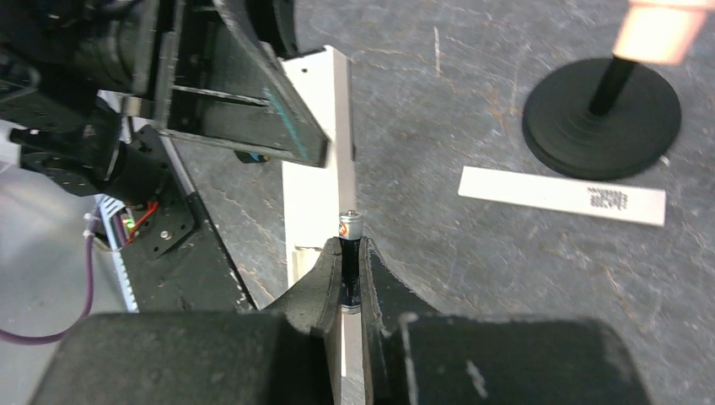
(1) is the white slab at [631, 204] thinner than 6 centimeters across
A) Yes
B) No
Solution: A) Yes
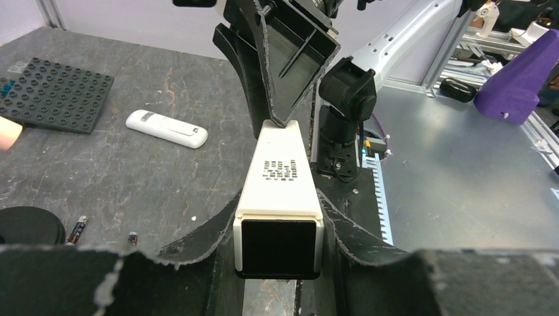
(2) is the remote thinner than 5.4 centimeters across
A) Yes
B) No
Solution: A) Yes
